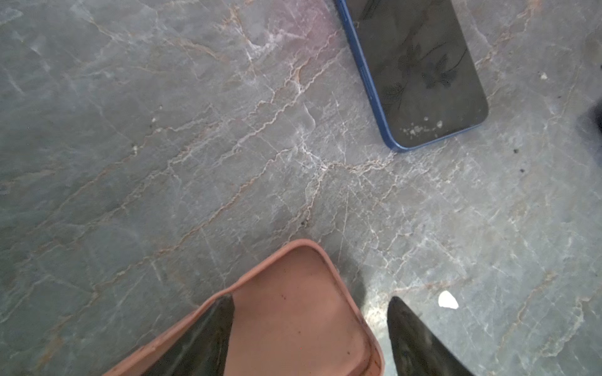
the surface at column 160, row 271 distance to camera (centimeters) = 9.8
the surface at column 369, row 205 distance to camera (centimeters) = 11.8
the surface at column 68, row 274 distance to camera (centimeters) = 9.3
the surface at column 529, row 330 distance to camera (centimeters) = 12.4
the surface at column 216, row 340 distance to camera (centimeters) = 8.1
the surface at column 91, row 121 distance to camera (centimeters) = 10.1
